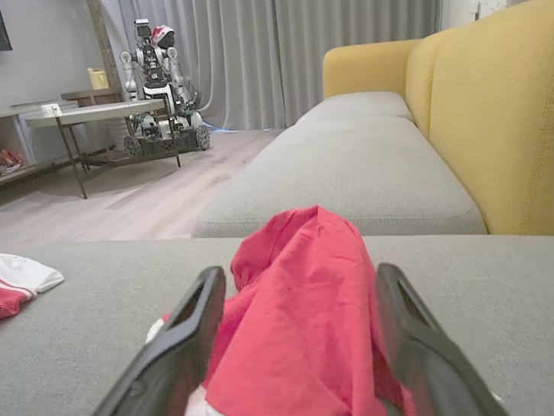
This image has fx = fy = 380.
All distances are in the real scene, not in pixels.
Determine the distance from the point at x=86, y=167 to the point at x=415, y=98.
226.1 cm

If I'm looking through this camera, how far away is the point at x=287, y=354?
19.6 cm

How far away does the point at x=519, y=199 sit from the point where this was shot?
54.9 cm

